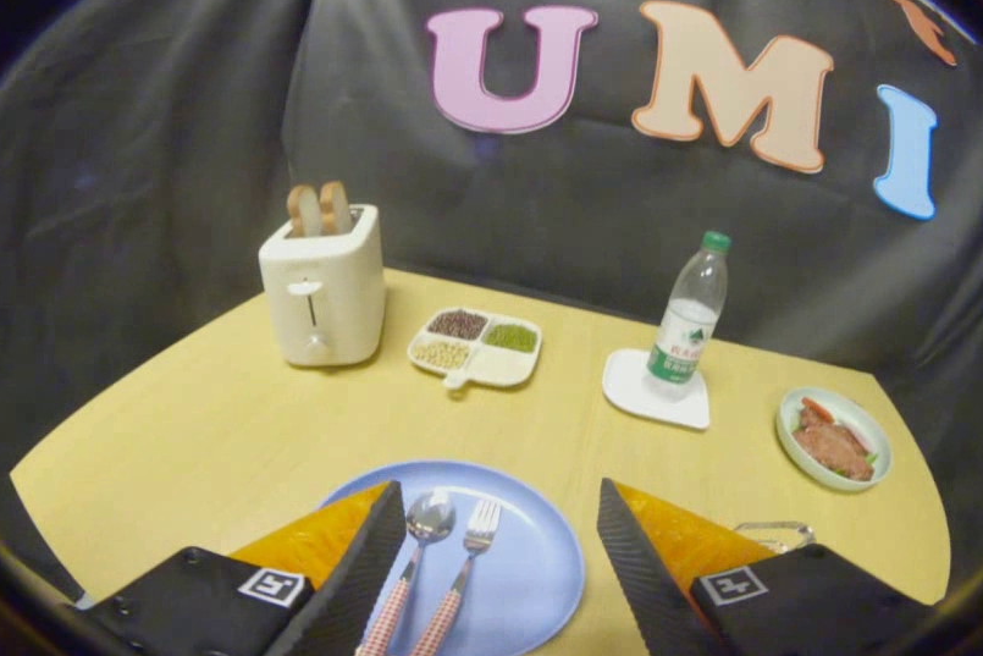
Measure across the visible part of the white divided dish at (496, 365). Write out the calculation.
Actual span ≈ 16.4 cm
Opposite edges: (413, 338), (535, 365)
Span in the image = √((535 − 413)² + (365 − 338)²) = 125 px
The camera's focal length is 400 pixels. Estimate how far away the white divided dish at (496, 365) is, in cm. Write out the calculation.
Depth = focal length × actual span / span in the image = 400 × 16.4 / 125 = 52.5 cm
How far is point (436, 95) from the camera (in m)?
0.609
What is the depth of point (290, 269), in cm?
39.0
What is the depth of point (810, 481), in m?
0.338
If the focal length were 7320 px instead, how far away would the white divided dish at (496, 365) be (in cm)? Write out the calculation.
Depth = focal length × actual span / span in the image = 7320 × 16.4 / 125 = 960.4 cm
